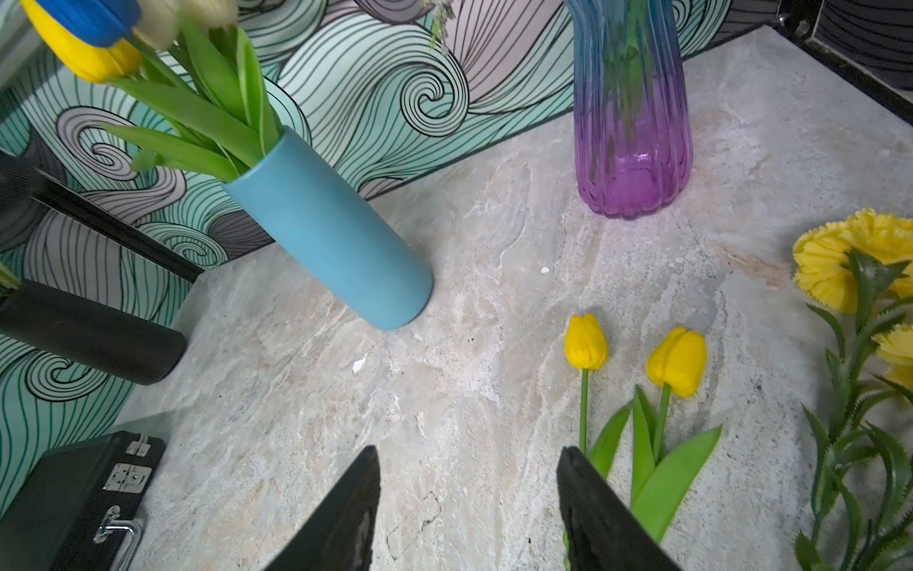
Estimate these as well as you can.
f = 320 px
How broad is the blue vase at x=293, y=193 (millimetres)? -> roughly 86mm
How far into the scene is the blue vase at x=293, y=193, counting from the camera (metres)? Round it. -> roughly 0.27m
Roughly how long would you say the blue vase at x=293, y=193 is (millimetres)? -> roughly 214mm
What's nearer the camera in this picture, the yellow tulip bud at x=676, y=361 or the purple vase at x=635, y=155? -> the yellow tulip bud
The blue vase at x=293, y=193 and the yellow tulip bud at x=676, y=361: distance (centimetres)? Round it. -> roughly 32cm
